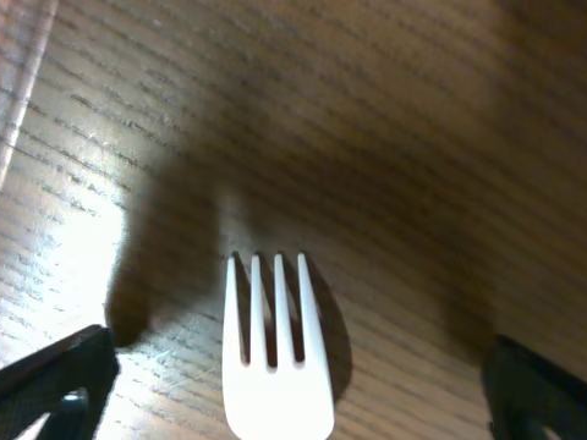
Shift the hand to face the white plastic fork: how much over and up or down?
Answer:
left 4 mm and down 5 mm
